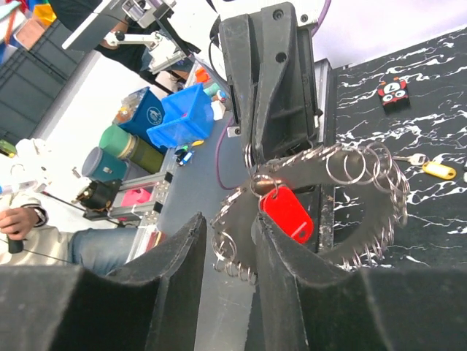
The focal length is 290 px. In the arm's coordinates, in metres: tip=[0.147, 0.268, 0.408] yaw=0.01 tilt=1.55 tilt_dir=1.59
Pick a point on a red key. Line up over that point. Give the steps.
Red key: at (281, 204)
Going straight down, the gripper lands at: (385, 338)
Error right in the image ≈ 0.015 m, after correcting for the viewing angle (in raw pixels, the point is left of the landing spot)
Error up in the image ≈ 0.019 m
Image right, in the arm's axes = (cos(yaw), sin(yaw)) = (cos(0.01), sin(0.01)) = (1.000, 0.010)
Image up, in the arm's axes = (-sin(yaw), cos(yaw)) = (-0.010, 1.000)
Move = error right * image right + error up * image up = 0.015 * (1.000, 0.010) + 0.019 * (-0.010, 1.000) = (0.015, 0.019) m
Goal = tip + move = (0.147, 0.268) + (0.015, 0.019) = (0.162, 0.287) m
Distance to move = sqrt(0.015^2 + 0.019^2) = 0.024 m
Lined up before moving (within 0.02 m)? 0.024 >= 0.02, so no
